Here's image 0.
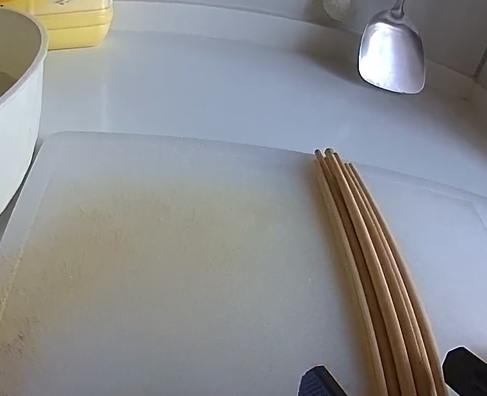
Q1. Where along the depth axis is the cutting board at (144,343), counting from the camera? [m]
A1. 0.148 m

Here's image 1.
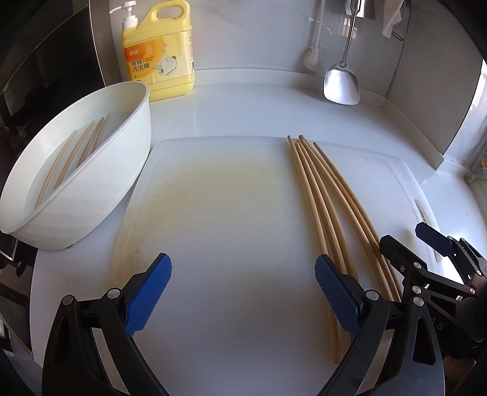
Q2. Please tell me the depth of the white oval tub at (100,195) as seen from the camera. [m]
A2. 0.132 m

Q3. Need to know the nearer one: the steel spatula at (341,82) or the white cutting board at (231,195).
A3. the white cutting board

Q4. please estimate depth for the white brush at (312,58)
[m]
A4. 0.308 m

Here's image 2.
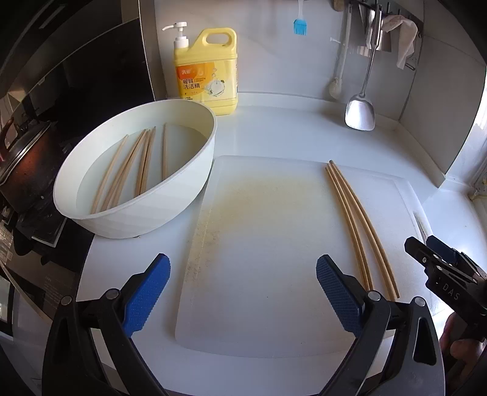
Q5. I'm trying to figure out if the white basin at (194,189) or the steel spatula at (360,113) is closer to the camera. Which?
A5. the white basin

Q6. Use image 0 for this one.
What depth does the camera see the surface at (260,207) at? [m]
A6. 0.223 m

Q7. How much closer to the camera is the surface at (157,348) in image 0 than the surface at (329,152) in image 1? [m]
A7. 0.066 m

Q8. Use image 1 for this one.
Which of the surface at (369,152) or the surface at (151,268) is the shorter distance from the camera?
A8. the surface at (151,268)

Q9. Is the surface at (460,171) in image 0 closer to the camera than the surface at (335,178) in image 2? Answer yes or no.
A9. no

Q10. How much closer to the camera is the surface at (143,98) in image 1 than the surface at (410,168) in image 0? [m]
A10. 0.122 m

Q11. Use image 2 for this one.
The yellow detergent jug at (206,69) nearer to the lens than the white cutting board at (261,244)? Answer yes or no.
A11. no

